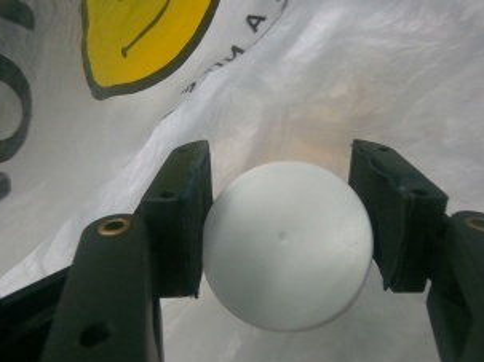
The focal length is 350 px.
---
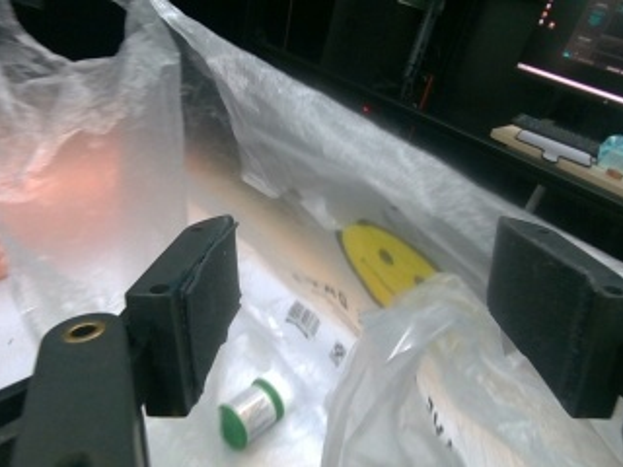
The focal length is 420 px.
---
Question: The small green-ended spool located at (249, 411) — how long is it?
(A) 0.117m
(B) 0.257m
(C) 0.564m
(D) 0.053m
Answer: D

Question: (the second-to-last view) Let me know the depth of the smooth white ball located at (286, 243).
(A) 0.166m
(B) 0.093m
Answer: B

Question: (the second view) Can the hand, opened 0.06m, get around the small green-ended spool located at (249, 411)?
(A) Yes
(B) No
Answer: A

